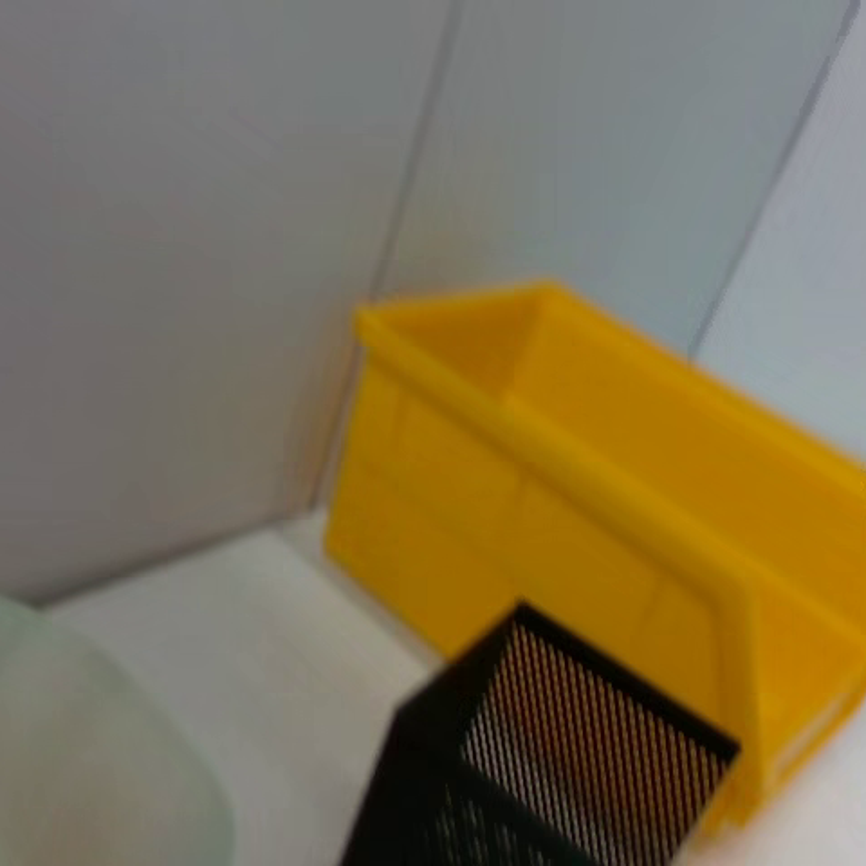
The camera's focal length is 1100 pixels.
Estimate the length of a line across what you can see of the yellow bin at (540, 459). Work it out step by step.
Physical span ≈ 24.0 cm
Edge pixels: (360, 379), (865, 691)
Span in the image = √((865 − 360)² + (691 − 379)²) = 594 px
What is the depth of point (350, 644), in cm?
45.4
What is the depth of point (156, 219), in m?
0.361
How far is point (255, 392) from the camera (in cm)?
44.9
